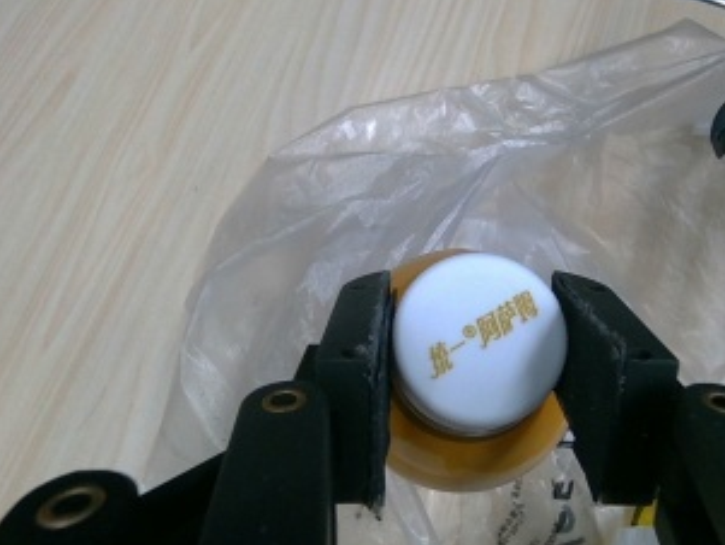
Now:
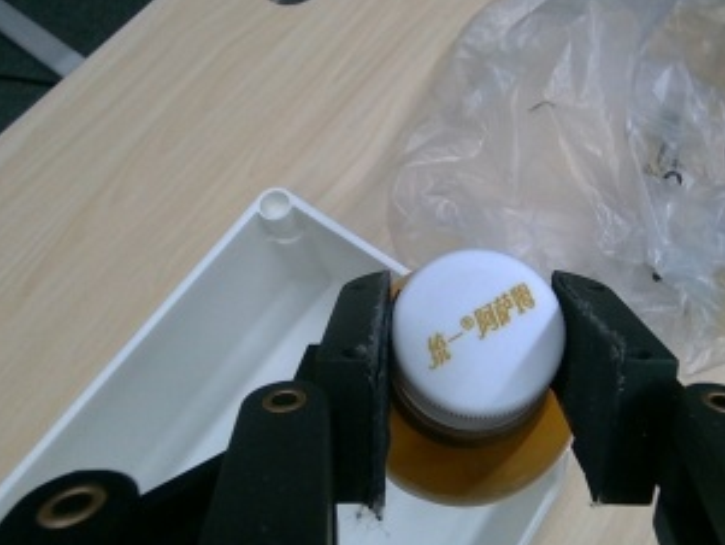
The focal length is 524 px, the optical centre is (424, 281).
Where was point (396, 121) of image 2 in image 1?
[152, 400]
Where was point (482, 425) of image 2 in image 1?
moved
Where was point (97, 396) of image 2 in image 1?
out of view
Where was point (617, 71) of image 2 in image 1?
hidden
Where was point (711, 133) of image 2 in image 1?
hidden
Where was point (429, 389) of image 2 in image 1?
moved
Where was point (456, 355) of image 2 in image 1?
moved
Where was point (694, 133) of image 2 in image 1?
hidden
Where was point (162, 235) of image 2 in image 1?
out of view
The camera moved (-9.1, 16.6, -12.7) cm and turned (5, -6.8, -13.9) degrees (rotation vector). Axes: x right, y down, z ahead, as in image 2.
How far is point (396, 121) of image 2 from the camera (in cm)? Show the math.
Same point in image 1: (152, 400)
Lens distortion: small
Without the rotation = (152, 400) rotated by (-5, 6.8, 13.9) degrees = (197, 381)
Parallax in y = 381 - 121 = 260 px
Pixels from centre = 381 - 281 = 100 px
Depth = (focal length × move down - pixels from centre × move ahead) / parallax = (524 × 16.6 - 100 × (-12.7)) / 260 = (8698.4 - (-1270)) / 260 = 9968.4 / 260 = 38.3 cm
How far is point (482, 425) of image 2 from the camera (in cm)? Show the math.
Same point in image 1: it moved, so can't triangulate
Estimated depth ≈ 8.9 cm
